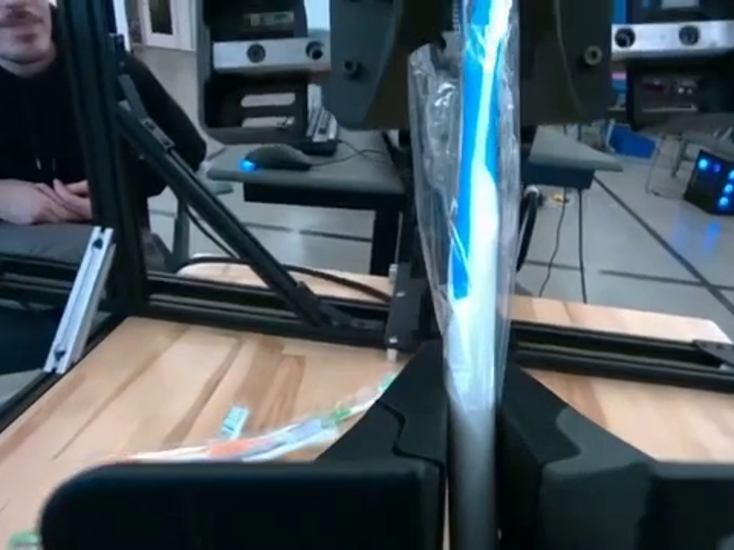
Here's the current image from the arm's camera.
Prompt: Tell me the depth offset from the spot at (641, 83) to the spot at (595, 252). In mm, please.
Response: 3030mm

Prompt: How far is the spot at (292, 177) from where the picture was taken? In mm, please.
Response: 921mm

Prompt: please estimate depth for the spot at (262, 32)
In mm, please.
Response: 176mm

Prompt: Tell me the distance from the viewpoint to the spot at (705, 54). In mm, please.
Response: 152mm

